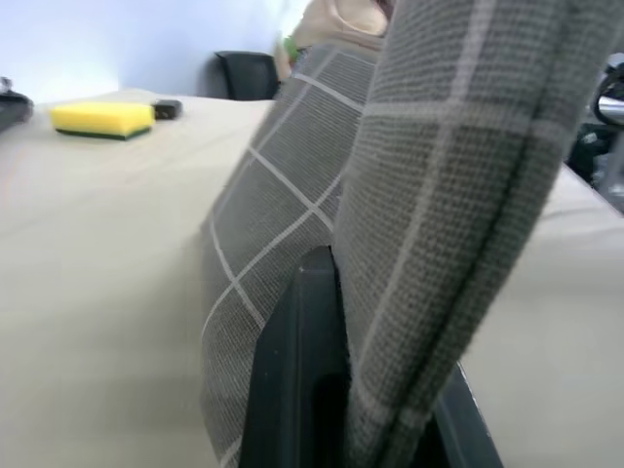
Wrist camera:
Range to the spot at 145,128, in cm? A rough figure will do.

49cm.

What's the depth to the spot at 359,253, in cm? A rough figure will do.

6cm.

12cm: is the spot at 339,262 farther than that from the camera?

No.

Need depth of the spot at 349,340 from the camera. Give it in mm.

60mm.

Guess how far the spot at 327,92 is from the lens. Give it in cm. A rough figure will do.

12cm.

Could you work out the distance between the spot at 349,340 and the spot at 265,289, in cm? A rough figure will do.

5cm.

